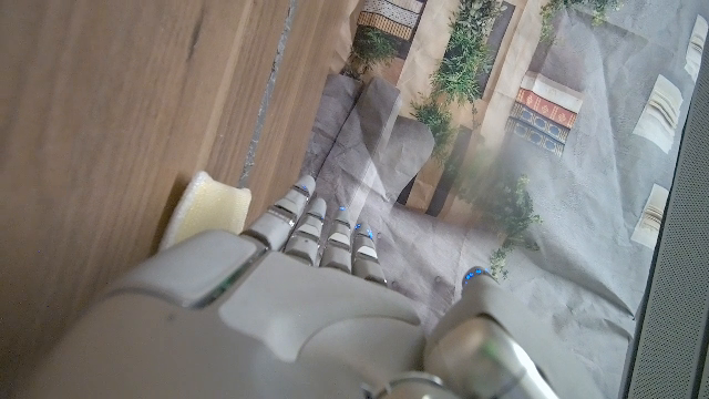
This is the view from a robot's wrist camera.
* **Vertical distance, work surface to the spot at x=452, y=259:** 37cm.
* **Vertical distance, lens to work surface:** 11cm.
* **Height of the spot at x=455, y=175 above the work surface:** 32cm.
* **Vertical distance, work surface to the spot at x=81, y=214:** 0cm.
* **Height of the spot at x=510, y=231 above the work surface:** 47cm.
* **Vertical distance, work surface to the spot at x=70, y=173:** 0cm.
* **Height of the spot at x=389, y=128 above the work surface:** 16cm.
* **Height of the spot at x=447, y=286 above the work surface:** 37cm.
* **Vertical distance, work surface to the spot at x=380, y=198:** 18cm.
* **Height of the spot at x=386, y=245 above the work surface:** 22cm.
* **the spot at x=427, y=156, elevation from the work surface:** 25cm.
